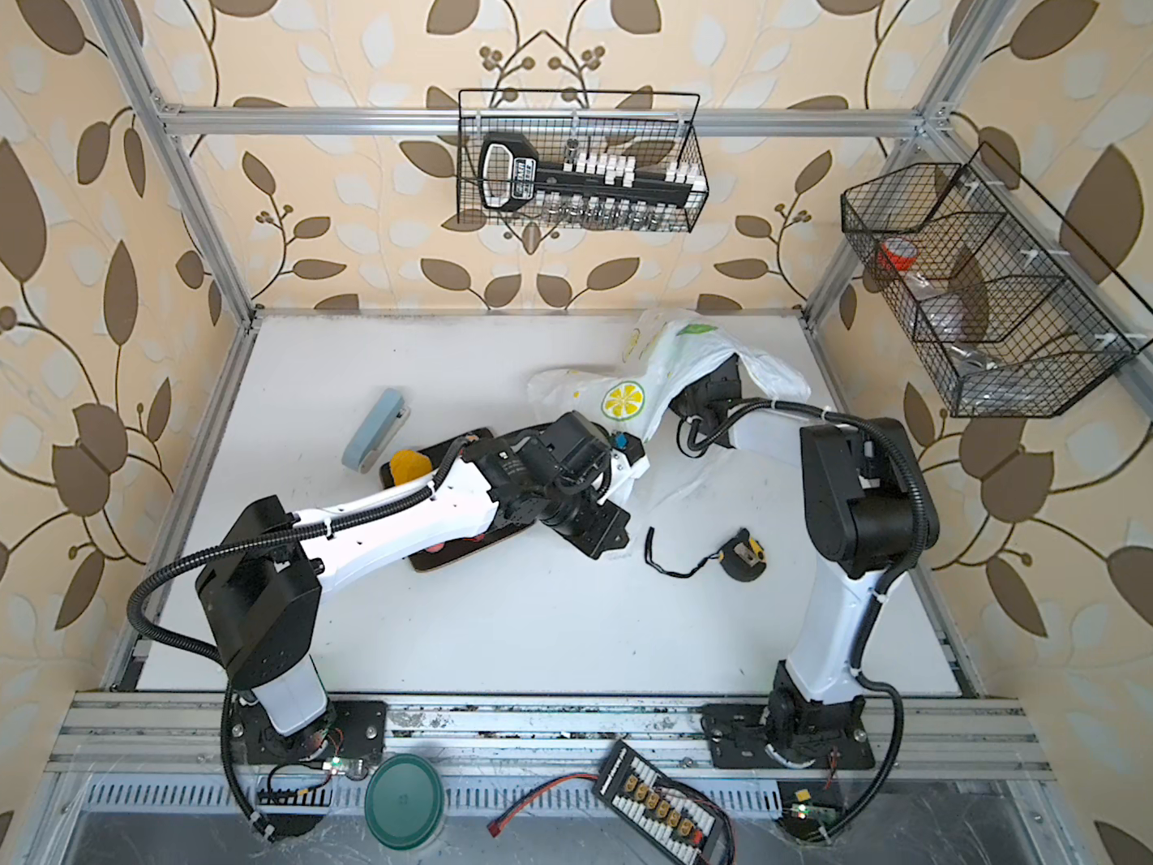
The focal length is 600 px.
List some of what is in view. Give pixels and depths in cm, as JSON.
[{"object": "red cap plastic bottle", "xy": [952, 307], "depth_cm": 80.1}, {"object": "green round lid", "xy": [405, 802], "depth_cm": 62.5}, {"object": "red black cable", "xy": [539, 793], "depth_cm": 71.8}, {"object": "black tool set in basket", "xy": [602, 186], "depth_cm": 83.2}, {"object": "black connector board", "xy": [650, 802], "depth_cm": 69.5}, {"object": "small black strap tool", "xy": [742, 558], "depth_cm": 87.7}]
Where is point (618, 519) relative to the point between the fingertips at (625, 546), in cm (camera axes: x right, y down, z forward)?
-2.9, -5.6, -9.2
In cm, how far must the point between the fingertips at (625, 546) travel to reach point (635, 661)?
19.3
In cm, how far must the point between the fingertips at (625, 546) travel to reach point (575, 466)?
19.5
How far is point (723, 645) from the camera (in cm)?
84.6
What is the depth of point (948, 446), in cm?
91.2
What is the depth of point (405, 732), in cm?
76.8
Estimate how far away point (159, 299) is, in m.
0.988
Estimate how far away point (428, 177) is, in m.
1.022
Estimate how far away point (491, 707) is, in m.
0.786
